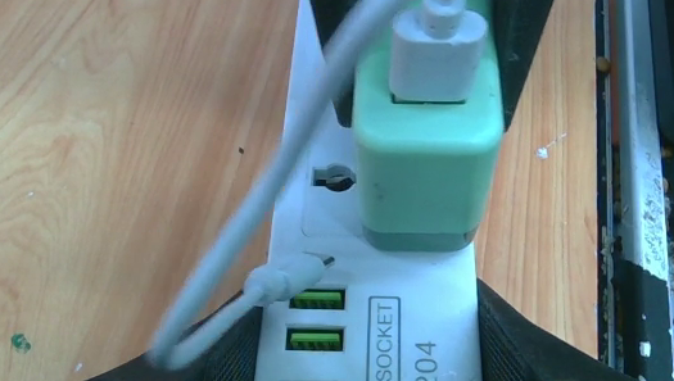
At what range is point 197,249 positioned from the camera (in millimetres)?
163

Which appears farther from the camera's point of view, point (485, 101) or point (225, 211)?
point (225, 211)

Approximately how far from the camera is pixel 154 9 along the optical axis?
21.1 cm

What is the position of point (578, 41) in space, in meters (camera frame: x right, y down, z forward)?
(0.094, -0.058, 0.212)

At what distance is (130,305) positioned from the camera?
0.506ft

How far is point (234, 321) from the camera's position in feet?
0.36

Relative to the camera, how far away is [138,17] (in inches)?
8.23

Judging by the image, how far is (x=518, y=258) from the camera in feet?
0.54

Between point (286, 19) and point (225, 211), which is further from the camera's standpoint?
point (286, 19)

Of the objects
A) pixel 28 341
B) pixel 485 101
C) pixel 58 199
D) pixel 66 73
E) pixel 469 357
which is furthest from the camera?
pixel 66 73

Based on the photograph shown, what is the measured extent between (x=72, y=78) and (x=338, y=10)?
13.2cm

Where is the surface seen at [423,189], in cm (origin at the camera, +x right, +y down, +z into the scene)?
(1.6, 0.0, 10.1)

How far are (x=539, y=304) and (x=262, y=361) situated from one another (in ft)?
0.28

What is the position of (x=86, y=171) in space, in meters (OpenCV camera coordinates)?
(-0.076, -0.006, 0.176)

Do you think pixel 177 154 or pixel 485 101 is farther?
pixel 177 154

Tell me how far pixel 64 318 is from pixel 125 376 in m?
0.08

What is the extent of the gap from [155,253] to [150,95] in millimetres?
58

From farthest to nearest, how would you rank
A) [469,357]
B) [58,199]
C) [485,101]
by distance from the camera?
[58,199]
[469,357]
[485,101]

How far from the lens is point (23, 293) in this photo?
0.510ft

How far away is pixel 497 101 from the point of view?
93mm

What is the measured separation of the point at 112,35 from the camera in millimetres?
204

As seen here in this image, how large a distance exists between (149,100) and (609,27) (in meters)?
0.18

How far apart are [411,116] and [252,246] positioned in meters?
0.09
